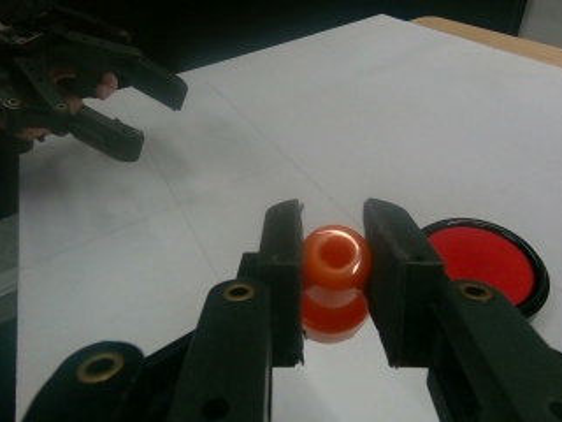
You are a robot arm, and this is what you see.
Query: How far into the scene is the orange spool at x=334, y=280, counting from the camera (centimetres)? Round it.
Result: About 9 cm from the camera.
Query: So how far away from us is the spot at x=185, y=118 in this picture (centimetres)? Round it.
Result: 38 cm.
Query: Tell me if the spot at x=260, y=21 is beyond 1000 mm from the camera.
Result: No
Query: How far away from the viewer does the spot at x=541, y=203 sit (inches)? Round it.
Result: I'd estimate 9 in.
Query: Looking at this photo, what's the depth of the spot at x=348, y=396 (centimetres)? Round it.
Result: That's 16 cm.
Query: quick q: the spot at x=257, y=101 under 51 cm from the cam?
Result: Yes
